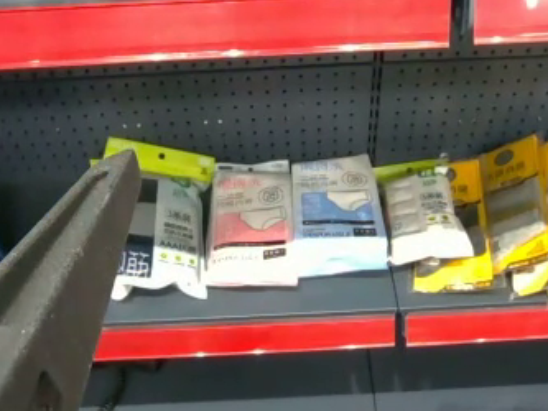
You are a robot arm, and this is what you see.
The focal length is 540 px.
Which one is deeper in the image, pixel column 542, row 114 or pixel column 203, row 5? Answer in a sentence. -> Depth comparison of pixel column 203, row 5 and pixel column 542, row 114: the farther is pixel column 542, row 114.
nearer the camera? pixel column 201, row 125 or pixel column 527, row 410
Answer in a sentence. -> Comparing how far pixel column 201, row 125 and pixel column 527, row 410 are from the camera, the nearer is pixel column 201, row 125.
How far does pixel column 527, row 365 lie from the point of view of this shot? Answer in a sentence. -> From the lens, pixel column 527, row 365 is about 106.1 cm away.
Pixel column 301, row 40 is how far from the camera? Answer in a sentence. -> From where the picture was taken, pixel column 301, row 40 is about 36.0 cm away.
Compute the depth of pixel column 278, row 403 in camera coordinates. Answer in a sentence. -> Looking through the camera, pixel column 278, row 403 is about 102.1 cm away.
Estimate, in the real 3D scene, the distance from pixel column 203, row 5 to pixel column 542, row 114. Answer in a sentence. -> As the crow flies, pixel column 203, row 5 to pixel column 542, row 114 is 64.7 cm.
